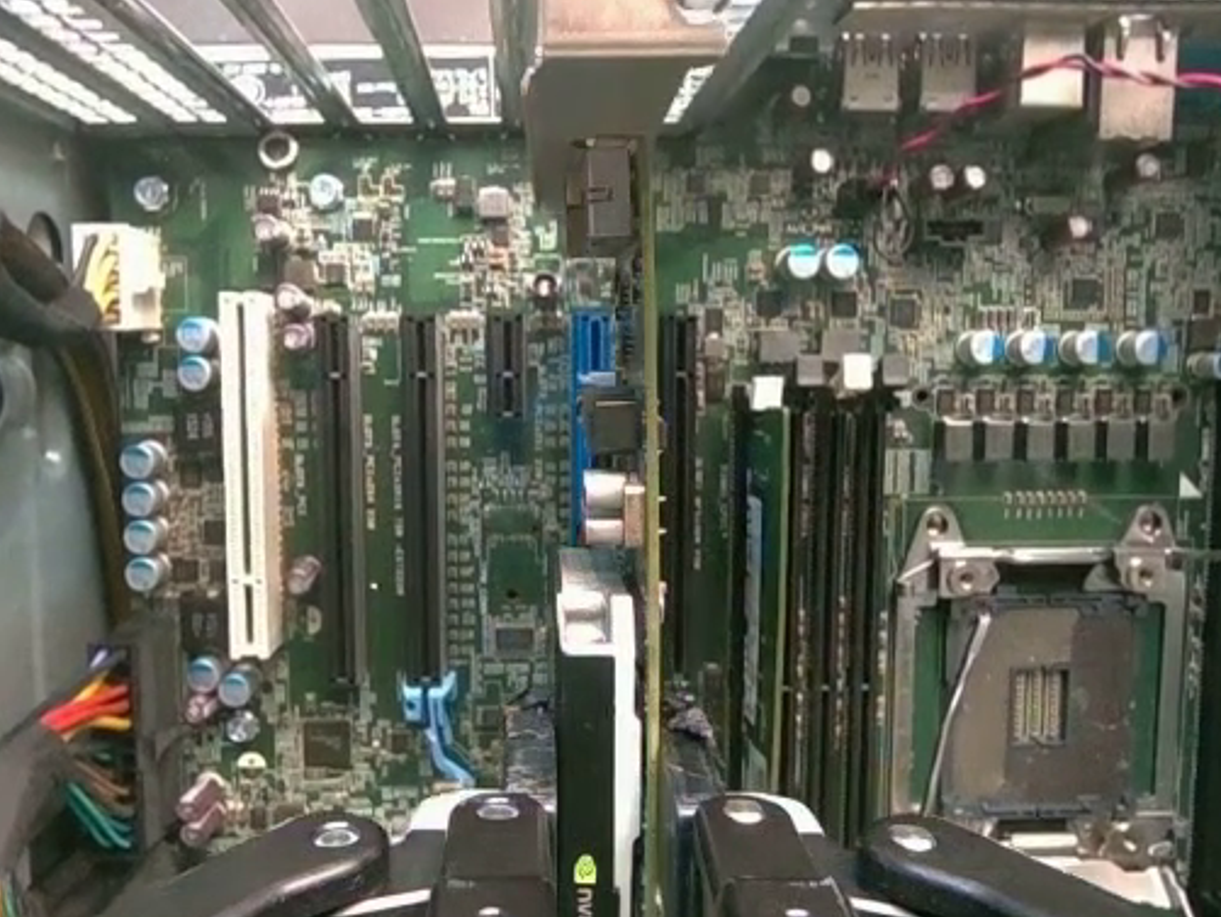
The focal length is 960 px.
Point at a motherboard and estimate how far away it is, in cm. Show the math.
Pixel: (942, 361)
Opposite edges: (140, 469), (1210, 457)
Size in pixels = sqrt((1210 - 140)^2 + (469 - 457)^2) = 1070 px
Actual size: about 26.6 cm
Distance from the camera = focal length * actual size / size in pixels = 960 * 26.6 / 1070 = 23.9 cm
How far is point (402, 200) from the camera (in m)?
0.231
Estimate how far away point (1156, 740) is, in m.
0.247
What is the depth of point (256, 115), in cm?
21.6
